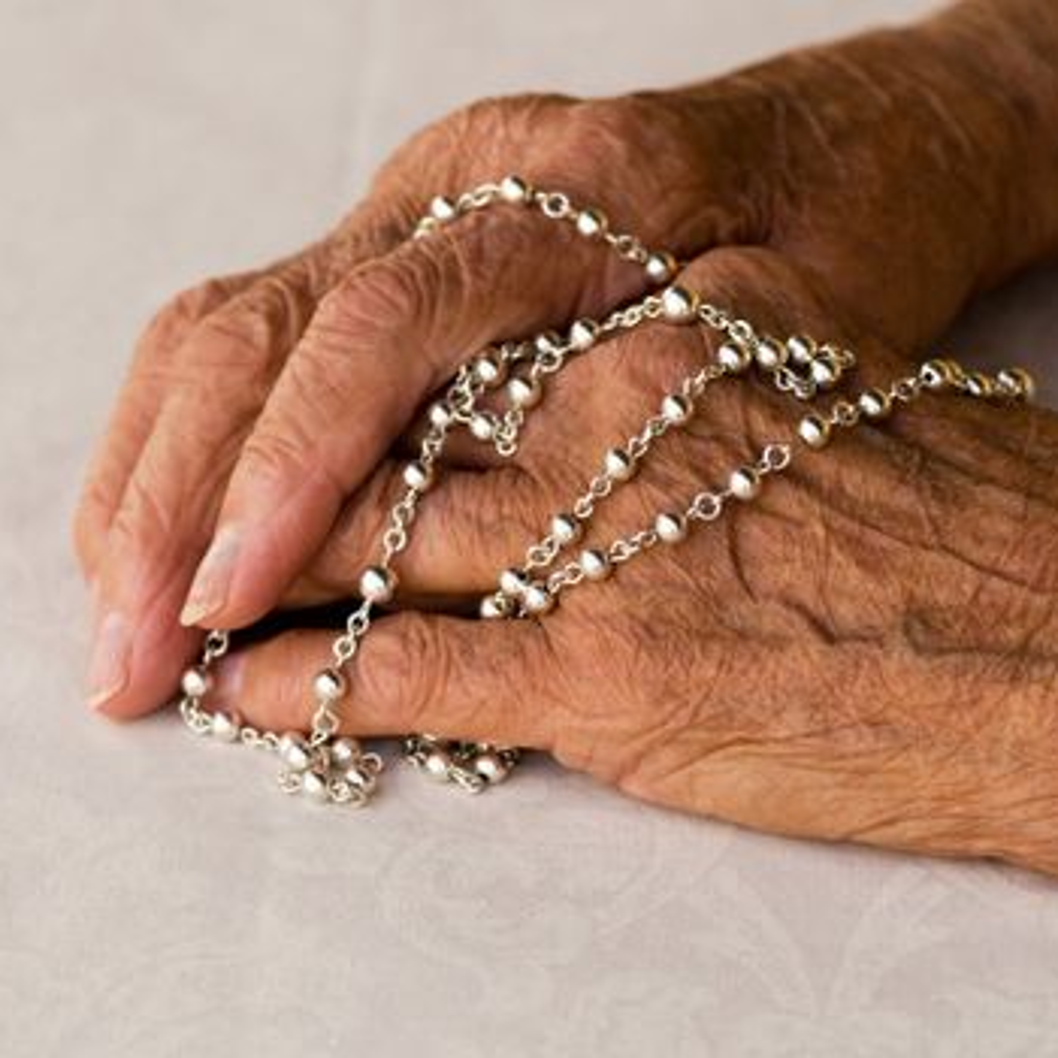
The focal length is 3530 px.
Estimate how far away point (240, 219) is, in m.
0.78
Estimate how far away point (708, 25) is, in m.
0.84
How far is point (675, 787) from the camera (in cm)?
62.2
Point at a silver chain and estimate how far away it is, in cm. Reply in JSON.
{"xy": [548, 557], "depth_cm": 62.9}
